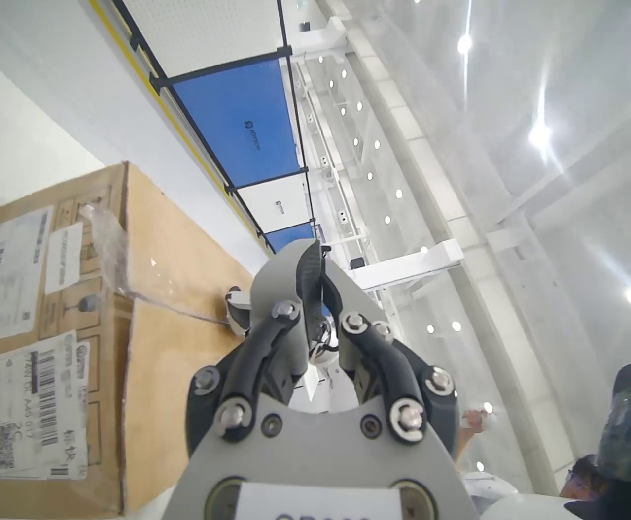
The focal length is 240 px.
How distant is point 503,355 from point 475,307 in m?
0.905

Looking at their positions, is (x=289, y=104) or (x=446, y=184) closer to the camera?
(x=289, y=104)

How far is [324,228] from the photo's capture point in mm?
6503

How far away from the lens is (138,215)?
184 millimetres

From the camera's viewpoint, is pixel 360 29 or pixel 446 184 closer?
pixel 446 184

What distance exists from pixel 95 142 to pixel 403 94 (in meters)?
5.728

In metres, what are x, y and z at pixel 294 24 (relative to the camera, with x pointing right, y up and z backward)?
(-0.634, 5.360, -5.058)

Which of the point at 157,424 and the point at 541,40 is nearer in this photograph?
the point at 157,424

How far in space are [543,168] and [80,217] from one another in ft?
14.612

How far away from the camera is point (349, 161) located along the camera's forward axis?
6620mm

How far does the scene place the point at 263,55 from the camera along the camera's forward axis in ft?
6.048

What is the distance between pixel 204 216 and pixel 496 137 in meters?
4.309

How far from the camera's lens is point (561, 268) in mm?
3105

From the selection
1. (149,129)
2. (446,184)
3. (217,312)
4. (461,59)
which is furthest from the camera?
(446,184)

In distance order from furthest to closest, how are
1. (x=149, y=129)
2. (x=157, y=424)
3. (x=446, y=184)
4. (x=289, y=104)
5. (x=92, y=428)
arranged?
(x=446, y=184) → (x=289, y=104) → (x=149, y=129) → (x=157, y=424) → (x=92, y=428)

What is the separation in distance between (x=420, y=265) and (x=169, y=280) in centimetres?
493.3

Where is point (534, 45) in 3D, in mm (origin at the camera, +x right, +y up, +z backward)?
(2680, 2710, -2563)

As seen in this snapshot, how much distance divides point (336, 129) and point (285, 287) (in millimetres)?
7459

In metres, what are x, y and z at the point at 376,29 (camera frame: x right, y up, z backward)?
(1.199, 5.128, -4.922)

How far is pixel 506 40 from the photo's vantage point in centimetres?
285.3

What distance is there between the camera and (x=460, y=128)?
406.5 centimetres

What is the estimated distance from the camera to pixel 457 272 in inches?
181.93

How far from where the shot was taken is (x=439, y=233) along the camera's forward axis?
489.7 centimetres
